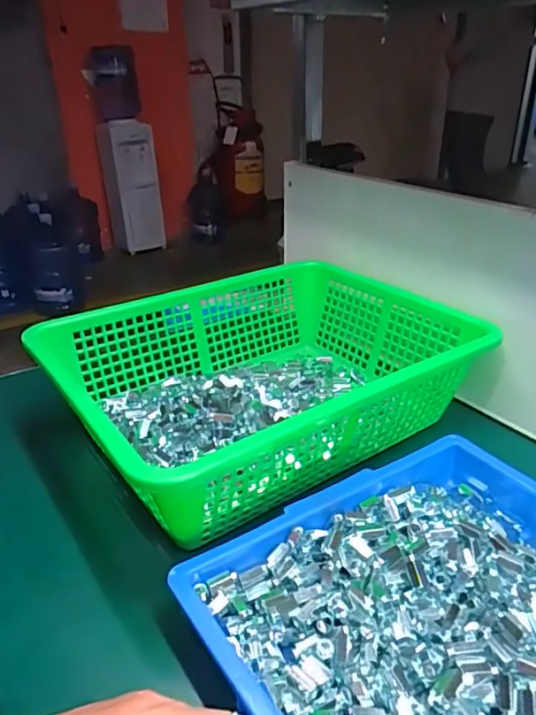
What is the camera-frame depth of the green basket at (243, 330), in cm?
57.2
